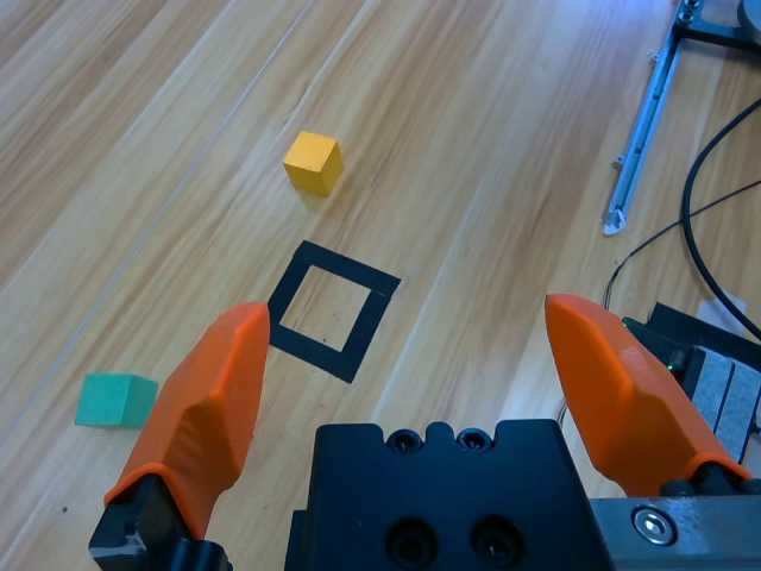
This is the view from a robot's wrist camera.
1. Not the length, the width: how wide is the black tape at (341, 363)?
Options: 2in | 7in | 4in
4in
